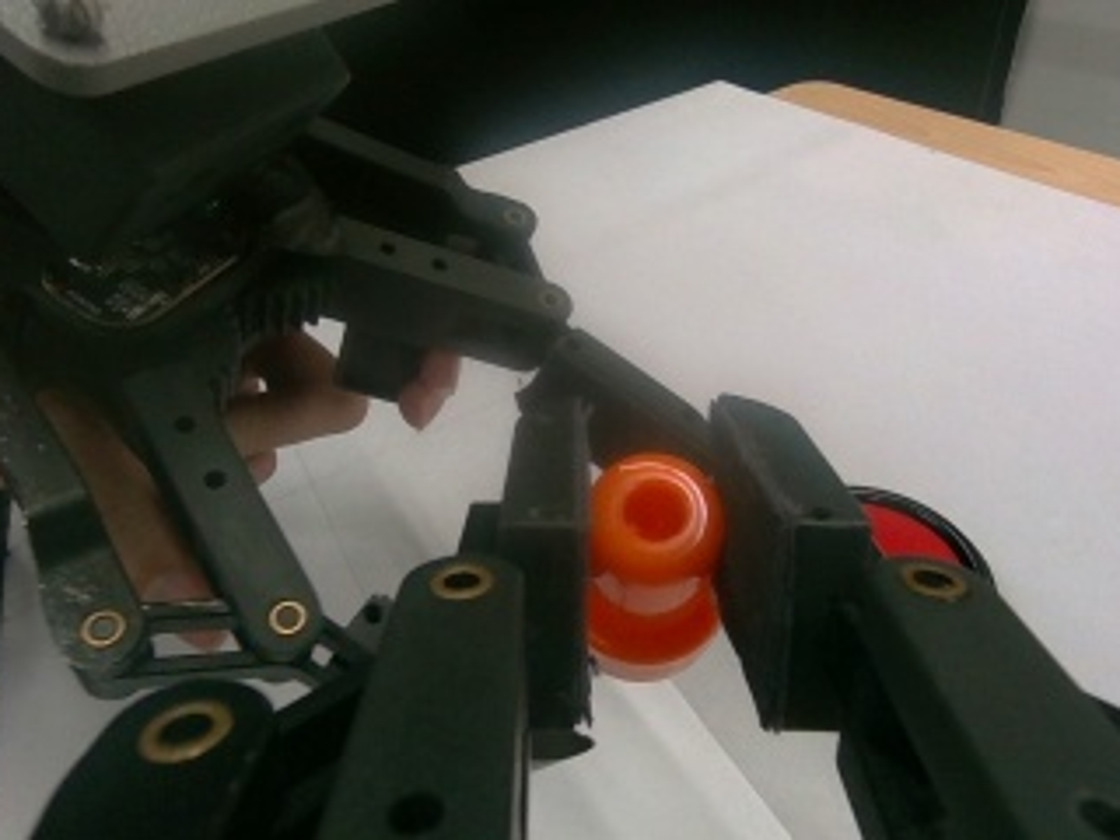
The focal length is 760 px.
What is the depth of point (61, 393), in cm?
11.6
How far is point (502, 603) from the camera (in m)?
0.065
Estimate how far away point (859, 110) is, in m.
0.543
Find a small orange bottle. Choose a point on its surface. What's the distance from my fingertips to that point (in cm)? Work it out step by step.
Where the fingertips would meet: at (643, 463), depth ≈ 11.2 cm
Small orange bottle: at (659, 509), depth ≈ 9.4 cm
Ahead = object depth − fingertip depth = 9.4 − 11.2 = -1.8 cm
Right of the fingertips ≈ 0.1 cm
Down from the fingertips ≈ 0.5 cm
Total distance = √(ahead² + right² + down²) = √((-1.8)² + 0.1² + 0.5²) = 1.9 cm
